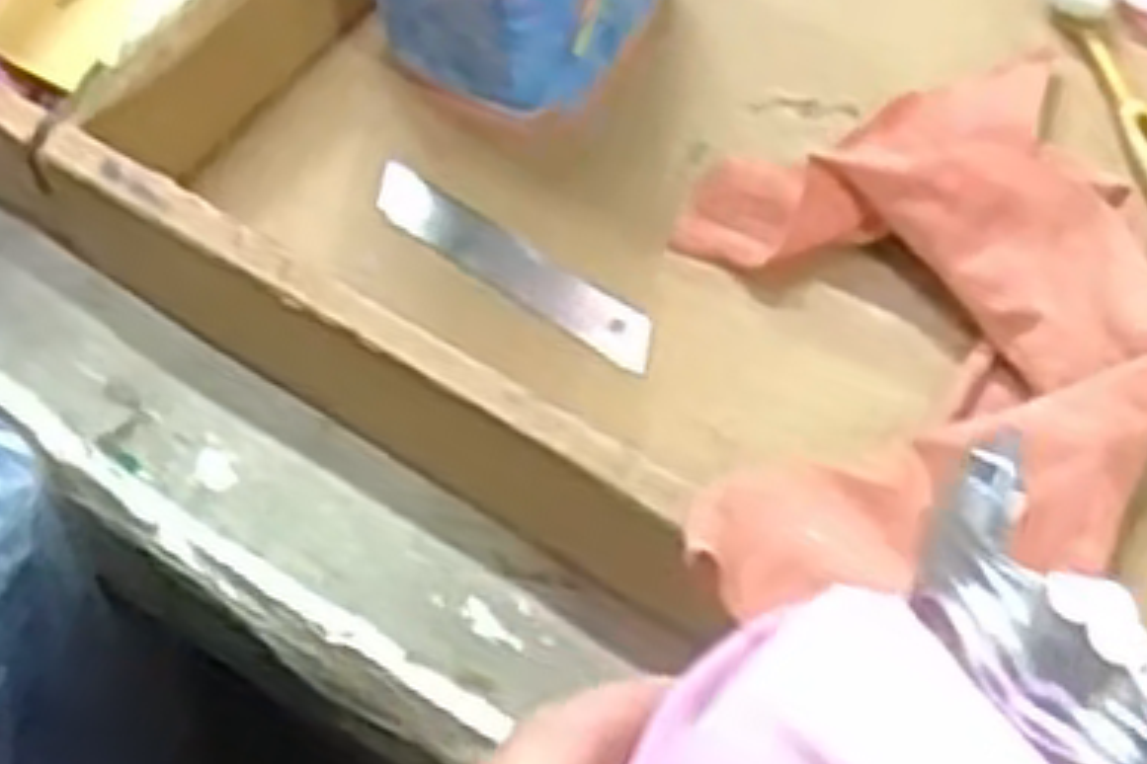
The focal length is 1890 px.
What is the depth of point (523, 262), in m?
0.544
